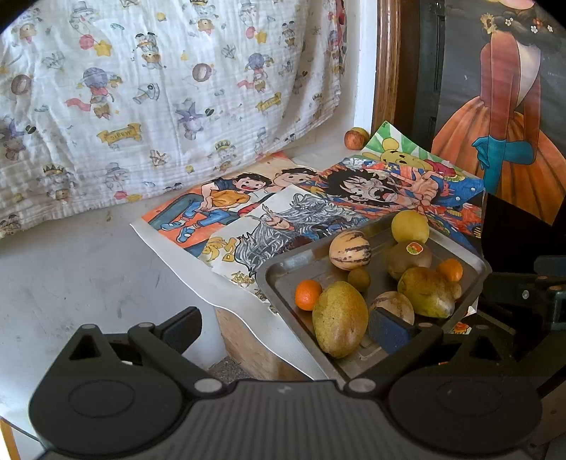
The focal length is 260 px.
Please determine how far apart the spot at (438, 264) and the spot at (343, 443) are. Answer in inches. -> 13.3
Estimate the distance that separates the spot at (261, 38) and the spot at (487, 178). Answer in inches. -> 35.7
Does the spot at (261, 38) lie beyond 35 inches of the camera? (yes/no) -> no
Of the spot at (438, 264) and the spot at (431, 144), is the latter farther from the camera? (yes/no) -> yes
